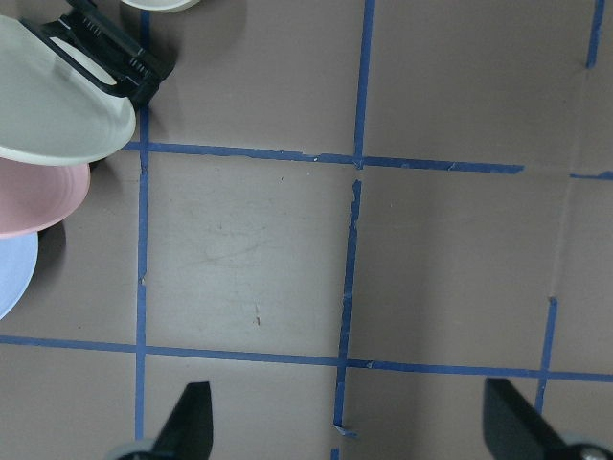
**Question:** What depth does the camera see the point at (520,205) at?
A: 115.6 cm B: 76.1 cm C: 50.2 cm
**Answer:** C: 50.2 cm

**Question:** Depth reading at the point at (219,198)?
A: 50.5 cm B: 32.8 cm
**Answer:** A: 50.5 cm

**Question:** Taking depth into account, what's the distance between the point at (415,198) and the point at (161,319)?
A: 32.8 cm B: 17.9 cm
**Answer:** A: 32.8 cm

**Question:** How far off is the point at (520,205) from the point at (219,198)?
A: 34.0 cm B: 17.4 cm
**Answer:** A: 34.0 cm

**Question:** How far would I have to move to get from the point at (252,303) to the point at (577,353) in a straight line?
A: 10.1 cm B: 19.8 cm C: 76.7 cm D: 39.0 cm
**Answer:** D: 39.0 cm

**Question:** Estimate the camera's range to the point at (415,198).
A: 34.8 cm B: 104.8 cm C: 50.3 cm D: 72.6 cm
**Answer:** C: 50.3 cm

**Question:** I want to know how far the point at (577,353) is from the camera.
A: 52.7 cm B: 92.9 cm
**Answer:** A: 52.7 cm

